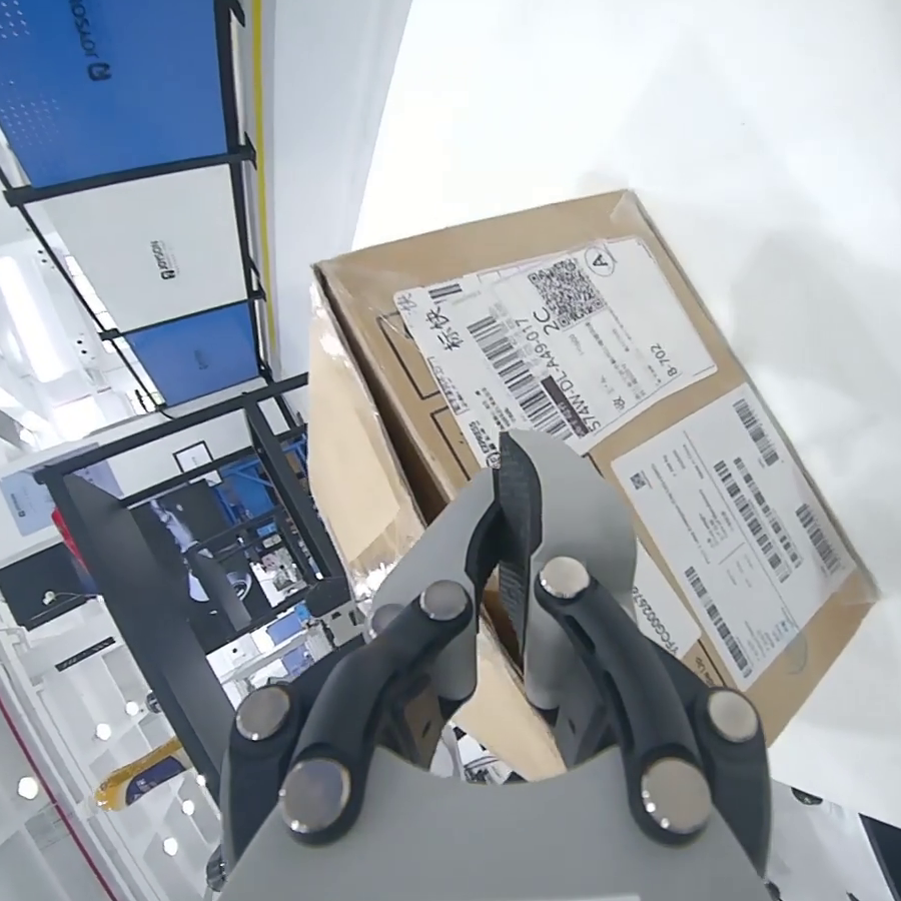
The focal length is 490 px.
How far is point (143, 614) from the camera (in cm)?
88.6
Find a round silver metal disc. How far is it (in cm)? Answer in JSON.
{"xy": [673, 786], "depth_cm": 6.1}
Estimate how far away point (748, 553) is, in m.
0.217
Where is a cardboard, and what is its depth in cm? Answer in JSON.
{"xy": [360, 283], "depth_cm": 17.5}
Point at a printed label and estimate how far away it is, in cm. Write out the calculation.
Location: (717, 489)
Opposite edges: (679, 422), (799, 630)
Apparent span = √((799 − 679)² + (630 − 422)²) = 240 px
Physical span ≈ 10.9 cm
Distance from the camera = focal length × physical span / apparent span = 490 × 10.9 / 240 = 22.3 cm
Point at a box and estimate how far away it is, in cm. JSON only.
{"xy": [561, 320], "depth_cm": 20.7}
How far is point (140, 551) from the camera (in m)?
1.080
